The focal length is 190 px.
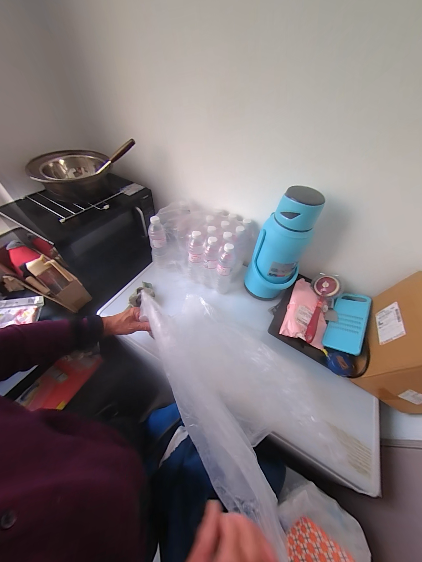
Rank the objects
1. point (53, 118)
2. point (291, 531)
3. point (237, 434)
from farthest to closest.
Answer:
point (53, 118), point (291, 531), point (237, 434)

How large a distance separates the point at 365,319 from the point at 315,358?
21.2 centimetres

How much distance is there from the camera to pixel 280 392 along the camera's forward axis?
1.710 ft

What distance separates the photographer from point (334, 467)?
0.480 metres

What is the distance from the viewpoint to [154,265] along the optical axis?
0.836 metres

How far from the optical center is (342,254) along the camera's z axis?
0.720 m

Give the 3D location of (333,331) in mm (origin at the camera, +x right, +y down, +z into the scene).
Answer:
(408, 169, 638)

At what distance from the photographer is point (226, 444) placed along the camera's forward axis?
0.381 meters

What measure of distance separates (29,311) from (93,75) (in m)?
0.785

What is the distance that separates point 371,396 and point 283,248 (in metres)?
0.525

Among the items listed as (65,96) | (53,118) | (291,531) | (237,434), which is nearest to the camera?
(237,434)

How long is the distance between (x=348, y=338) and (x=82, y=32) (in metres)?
1.014

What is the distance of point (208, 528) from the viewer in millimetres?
246

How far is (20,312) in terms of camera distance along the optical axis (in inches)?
28.10

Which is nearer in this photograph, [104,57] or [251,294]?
[104,57]

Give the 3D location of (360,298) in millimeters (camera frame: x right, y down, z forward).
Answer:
(558, 65, 712)

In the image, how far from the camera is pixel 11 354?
37.4 centimetres

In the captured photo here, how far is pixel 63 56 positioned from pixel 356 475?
1358 mm

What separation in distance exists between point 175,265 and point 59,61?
0.694m

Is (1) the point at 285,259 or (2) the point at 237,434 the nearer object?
(2) the point at 237,434

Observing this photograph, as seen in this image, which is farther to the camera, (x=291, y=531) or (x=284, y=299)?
(x=284, y=299)

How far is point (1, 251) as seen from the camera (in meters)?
0.774

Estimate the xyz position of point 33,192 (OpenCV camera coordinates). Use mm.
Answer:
(-740, -368, 797)
